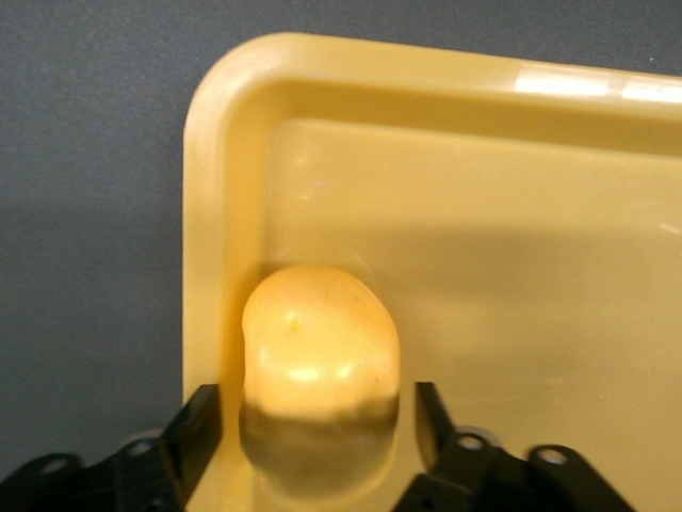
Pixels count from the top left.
* **pixel (624,128) camera range (cm):** 16
* **depth at pixel (570,260) (cm):** 18
* **camera-to-pixel (583,302) distance (cm):** 19
* **farther from camera (pixel (377,462) vs pixel (434,357)):** pixel (434,357)
